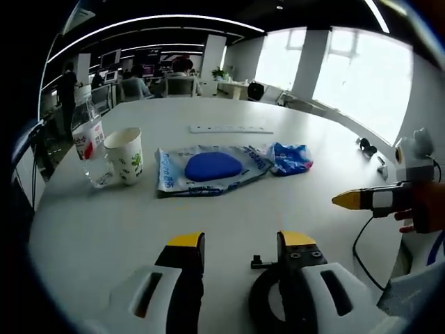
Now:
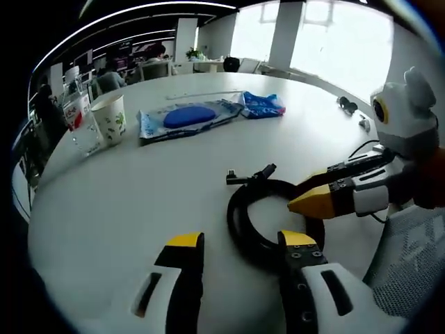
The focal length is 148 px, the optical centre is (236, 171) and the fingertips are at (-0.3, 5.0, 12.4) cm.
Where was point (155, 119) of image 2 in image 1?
[176, 163]
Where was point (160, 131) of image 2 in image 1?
[181, 184]
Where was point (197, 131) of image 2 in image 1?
[223, 191]
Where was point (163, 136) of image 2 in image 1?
[184, 192]
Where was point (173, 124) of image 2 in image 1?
[195, 176]
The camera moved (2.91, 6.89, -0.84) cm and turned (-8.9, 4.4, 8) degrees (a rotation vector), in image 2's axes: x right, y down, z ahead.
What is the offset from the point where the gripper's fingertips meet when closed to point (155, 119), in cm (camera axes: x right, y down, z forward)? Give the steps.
Match in image 1: (176, 163)
Lens distortion: too large to triangulate
Depth by eye ≈ 25.9 cm
Right of the camera ≈ -16.8 cm
Down from the camera ≈ -10.8 cm
From the fingertips = (right, down, depth) - fingertips = (-16.8, -10.8, 25.9) - (-0.3, 5.0, 12.4) = (-16.5, -15.8, 13.5) cm
Between the fingers? no
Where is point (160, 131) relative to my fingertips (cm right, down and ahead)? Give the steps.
Match in image 1: (181, 184)
Lens distortion: too large to triangulate
Depth by eye ≈ 22.7 cm
Right of the camera ≈ -13.2 cm
Down from the camera ≈ -7.0 cm
From the fingertips = (right, down, depth) - fingertips = (-13.2, -7.0, 22.7) - (-0.3, 5.0, 12.4) = (-12.9, -12.0, 10.3) cm
Between the fingers? no
